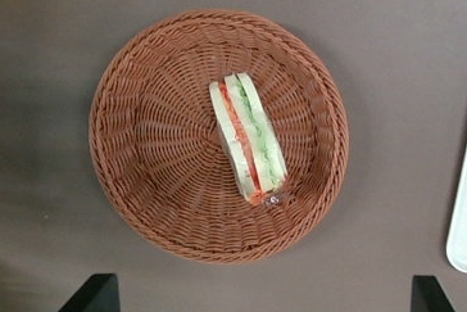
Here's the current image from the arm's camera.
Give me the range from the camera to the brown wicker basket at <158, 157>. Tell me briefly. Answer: The z-distance from the camera to the brown wicker basket at <158, 157> is 60.8 cm.
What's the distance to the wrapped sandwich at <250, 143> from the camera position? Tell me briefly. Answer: Seen from the camera, the wrapped sandwich at <250, 143> lies at a depth of 51.7 cm.
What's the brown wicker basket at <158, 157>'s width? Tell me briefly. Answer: The brown wicker basket at <158, 157> is roughly 29.1 cm across.
